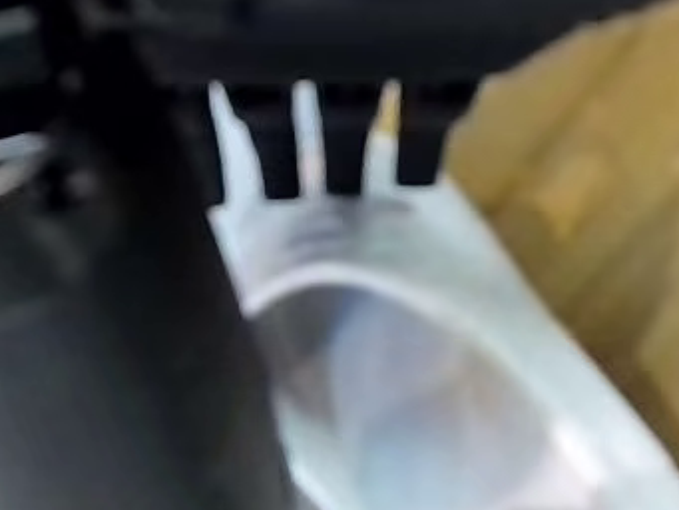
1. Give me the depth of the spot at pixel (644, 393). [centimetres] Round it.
It's about 18 centimetres away.
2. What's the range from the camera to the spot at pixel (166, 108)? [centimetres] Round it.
6 centimetres from the camera.
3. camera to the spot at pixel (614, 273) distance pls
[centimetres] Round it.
20 centimetres.
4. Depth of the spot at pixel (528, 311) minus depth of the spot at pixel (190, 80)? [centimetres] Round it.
Roughly 11 centimetres farther from the camera.
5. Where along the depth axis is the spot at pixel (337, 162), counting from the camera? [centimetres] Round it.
About 16 centimetres from the camera.
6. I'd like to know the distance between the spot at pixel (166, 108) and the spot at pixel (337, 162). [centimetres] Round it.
Best guess: 9 centimetres.
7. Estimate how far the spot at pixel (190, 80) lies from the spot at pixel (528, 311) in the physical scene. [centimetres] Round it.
It comes to 13 centimetres.
